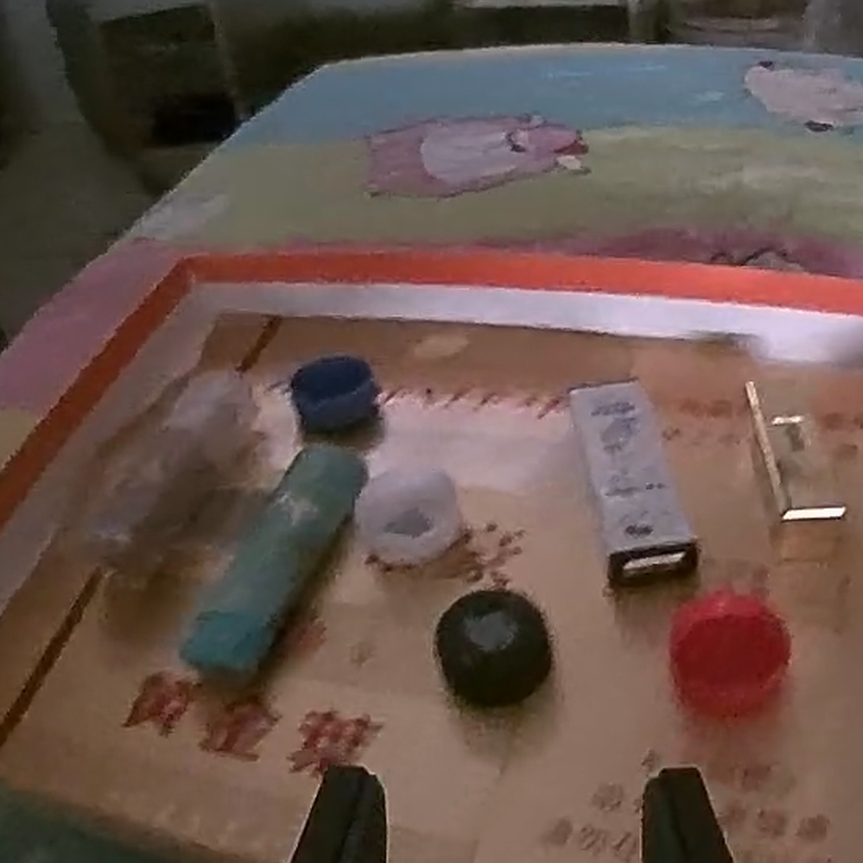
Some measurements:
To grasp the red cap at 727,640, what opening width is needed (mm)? About 29 mm
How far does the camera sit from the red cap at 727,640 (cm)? About 23.7 cm
